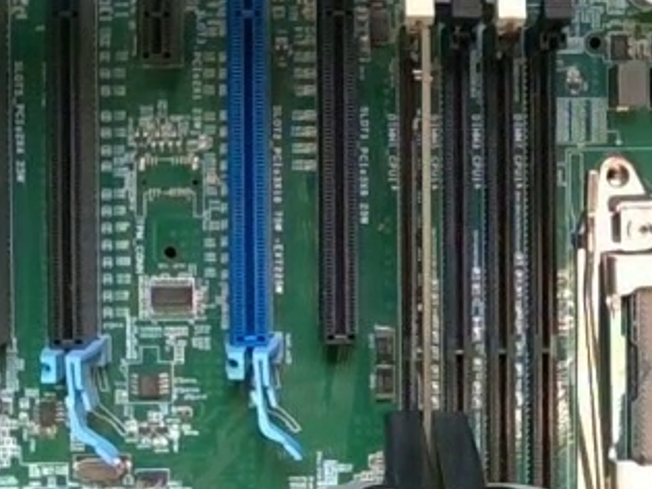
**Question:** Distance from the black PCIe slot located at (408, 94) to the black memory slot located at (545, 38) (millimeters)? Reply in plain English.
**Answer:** About 34mm apart.

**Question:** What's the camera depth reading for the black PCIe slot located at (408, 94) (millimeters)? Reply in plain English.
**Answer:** Its depth is about 195mm.

